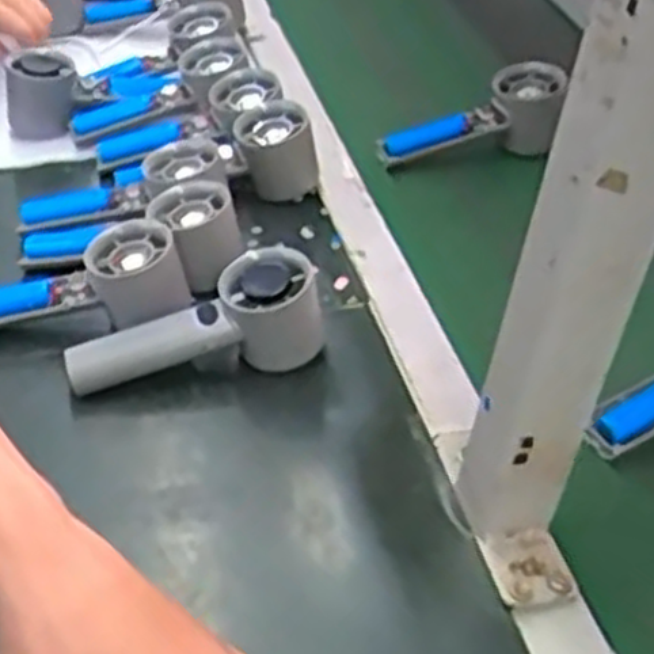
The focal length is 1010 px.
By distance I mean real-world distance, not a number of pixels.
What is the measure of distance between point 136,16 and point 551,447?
2.138 ft

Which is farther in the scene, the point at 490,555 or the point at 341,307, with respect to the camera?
the point at 341,307

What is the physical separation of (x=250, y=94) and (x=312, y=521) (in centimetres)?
38.3

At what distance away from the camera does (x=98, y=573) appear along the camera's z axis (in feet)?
0.967

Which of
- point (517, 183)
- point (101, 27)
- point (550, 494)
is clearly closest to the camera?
point (550, 494)

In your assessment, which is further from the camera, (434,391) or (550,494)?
(434,391)

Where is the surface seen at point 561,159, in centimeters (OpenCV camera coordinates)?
(9.3, -6.7, 41.1)

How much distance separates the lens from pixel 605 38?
1.252 ft

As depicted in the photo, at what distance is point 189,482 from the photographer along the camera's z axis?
1.851ft

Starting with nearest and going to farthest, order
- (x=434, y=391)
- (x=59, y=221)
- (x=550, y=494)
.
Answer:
1. (x=550, y=494)
2. (x=434, y=391)
3. (x=59, y=221)

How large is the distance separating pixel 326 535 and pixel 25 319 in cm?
25.6

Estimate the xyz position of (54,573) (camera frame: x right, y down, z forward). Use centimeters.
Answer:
(-7.8, 7.0, 28.2)

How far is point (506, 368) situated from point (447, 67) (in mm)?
623

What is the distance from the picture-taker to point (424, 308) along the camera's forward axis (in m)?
0.688

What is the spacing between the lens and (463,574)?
0.517 m

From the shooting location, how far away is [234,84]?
79.7 centimetres

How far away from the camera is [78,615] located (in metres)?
0.278

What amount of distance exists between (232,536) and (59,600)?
0.268 meters

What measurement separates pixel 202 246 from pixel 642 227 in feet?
1.110

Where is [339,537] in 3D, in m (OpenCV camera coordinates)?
(0.007, 0.113, 0.541)

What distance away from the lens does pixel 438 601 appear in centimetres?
50.8

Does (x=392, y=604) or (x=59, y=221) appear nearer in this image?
(x=392, y=604)

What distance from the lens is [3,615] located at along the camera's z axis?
0.281 meters
